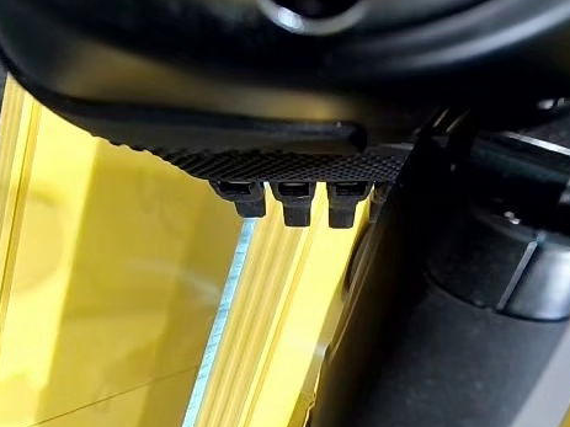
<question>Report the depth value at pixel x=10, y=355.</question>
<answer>54.4 centimetres</answer>
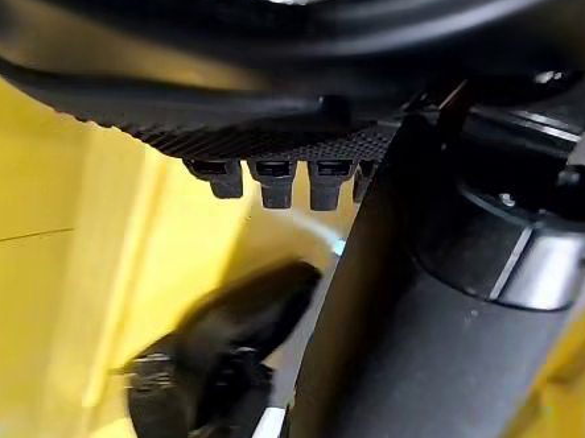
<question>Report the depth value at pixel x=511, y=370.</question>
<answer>6.9 centimetres</answer>
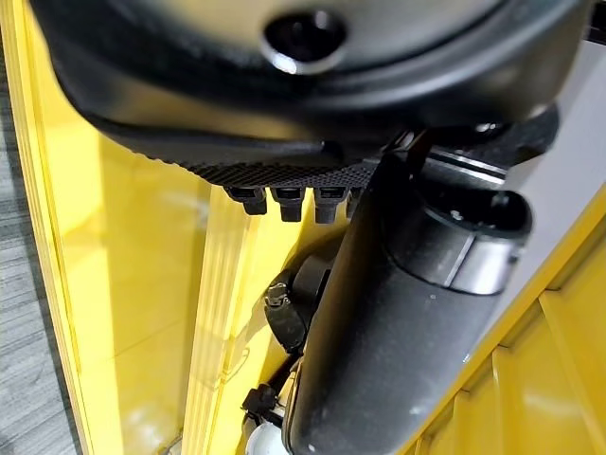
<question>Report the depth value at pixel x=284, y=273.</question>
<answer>38.9 centimetres</answer>
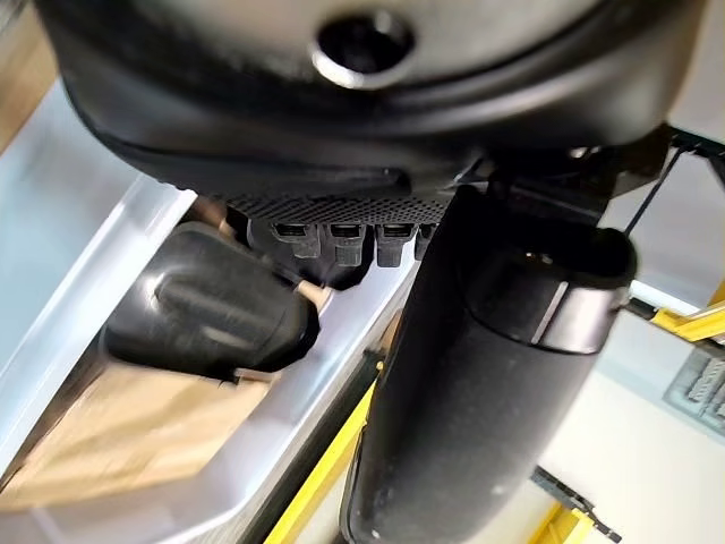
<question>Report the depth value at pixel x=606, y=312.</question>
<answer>6.0 centimetres</answer>
